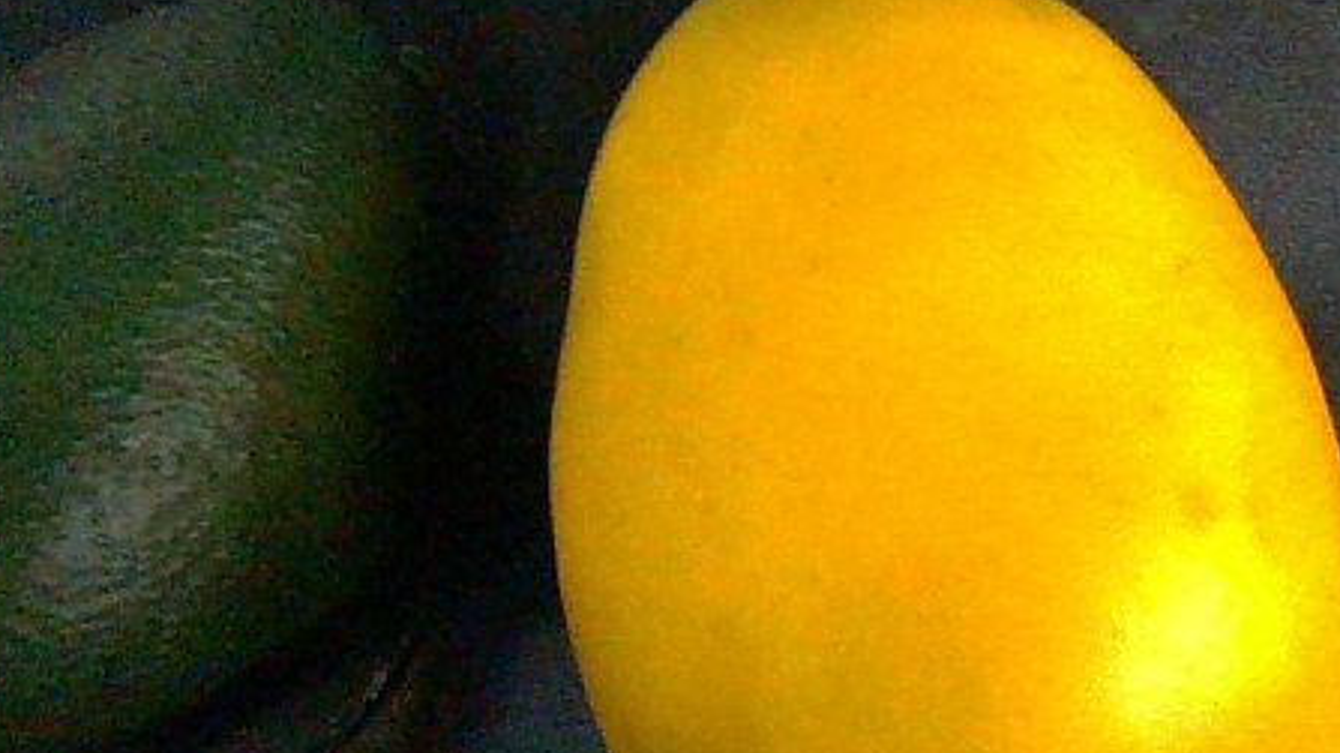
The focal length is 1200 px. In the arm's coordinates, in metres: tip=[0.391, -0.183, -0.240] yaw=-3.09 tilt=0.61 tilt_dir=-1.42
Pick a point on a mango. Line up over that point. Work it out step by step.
Mango: at (972, 523)
Going straight down, the gripper lands at: (916, 624)
Offset right in the picture ≈ 0.003 m
Offset up in the picture ≈ 0.010 m
Picture right, in the arm's axes = (cos(yaw), sin(yaw)) = (cos(-3.09), sin(-3.09)) = (-0.999, -0.052)
Picture up, in the arm's axes = (-sin(yaw), cos(yaw)) = (0.052, -0.999)
Move = offset right × picture right + offset up × picture up = 0.003 × (-0.999, -0.052) + 0.010 × (0.052, -0.999) = (-0.002, -0.010) m
New position = tip + move = (0.391, -0.183) + (-0.002, -0.010) = (0.389, -0.193) m
Length of the move = √((-0.002)² + (-0.010)²) = 0.010 m
Lined up before the move (within 0.02 m)? 0.010 < 0.02, so yes
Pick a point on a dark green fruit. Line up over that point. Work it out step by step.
Dark green fruit: at (118, 373)
Going straight down, the gripper lands at: (916, 624)
Offset right in the picture ≈ -0.059 m
Offset up in the picture ≈ 0.019 m
Picture right, in the arm's axes = (cos(yaw), sin(yaw)) = (cos(-3.09), sin(-3.09)) = (-0.999, -0.052)
Picture up, in the arm's axes = (-sin(yaw), cos(yaw)) = (0.052, -0.999)
Move = offset right × picture right + offset up × picture up = -0.059 × (-0.999, -0.052) + 0.019 × (0.052, -0.999) = (0.060, -0.016) m
New position = tip + move = (0.391, -0.183) + (0.060, -0.016) = (0.451, -0.199) m
Length of the move = √(0.060² + (-0.016)²) = 0.062 m
Lined up before the move (within 0.02 m)? 0.062 ≥ 0.02, so no
